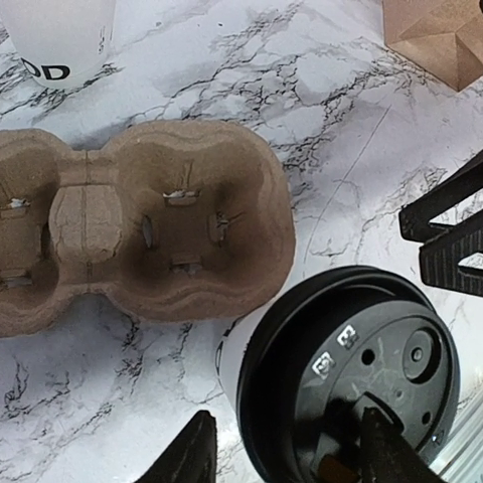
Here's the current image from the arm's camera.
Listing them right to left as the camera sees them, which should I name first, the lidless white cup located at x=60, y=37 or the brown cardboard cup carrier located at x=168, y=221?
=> The brown cardboard cup carrier.
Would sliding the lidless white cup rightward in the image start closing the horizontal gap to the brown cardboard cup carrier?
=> Yes.
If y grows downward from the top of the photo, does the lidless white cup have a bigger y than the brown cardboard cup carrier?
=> No.
